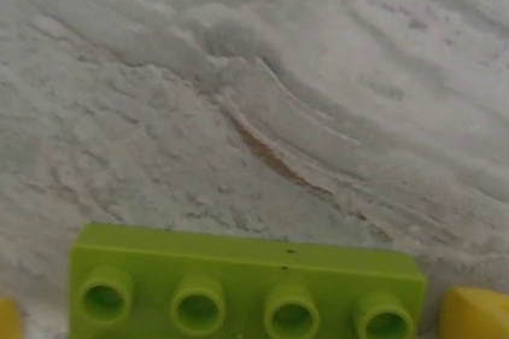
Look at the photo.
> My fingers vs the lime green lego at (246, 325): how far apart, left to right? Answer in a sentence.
Seen from the wrist camera, the lime green lego at (246, 325) is offset from the fingertips by 0.003 m right.
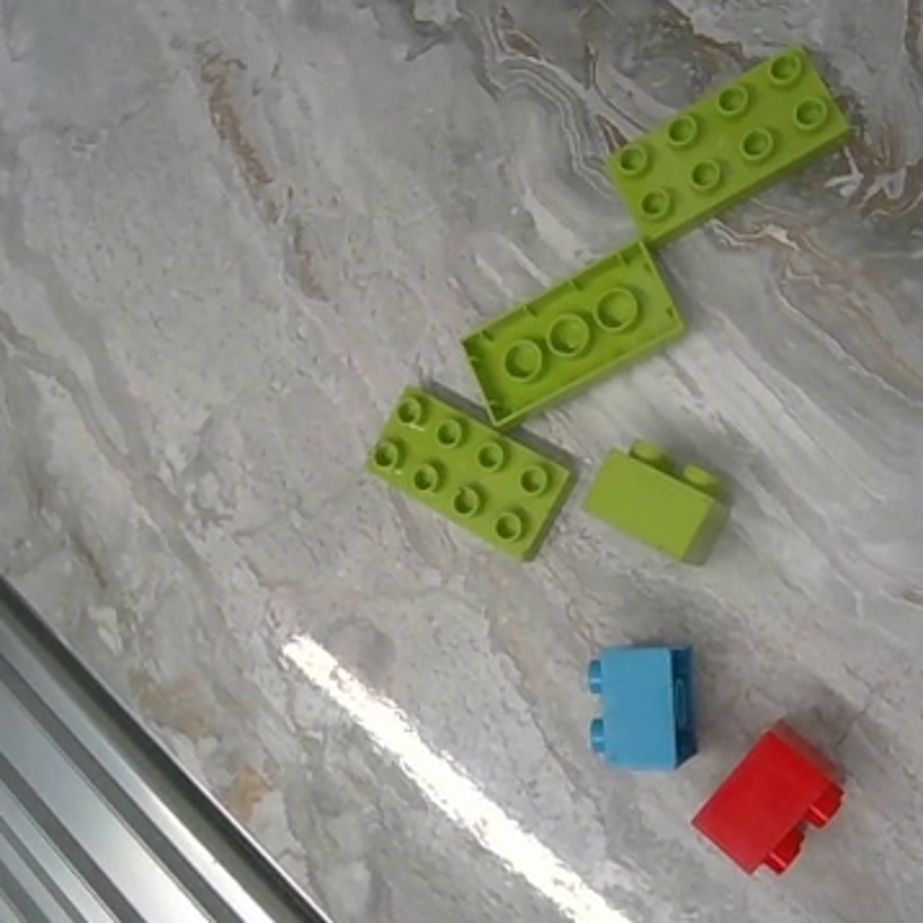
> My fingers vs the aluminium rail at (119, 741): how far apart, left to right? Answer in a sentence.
Seen from the wrist camera, the aluminium rail at (119, 741) is offset from the fingertips by 0.116 m left.
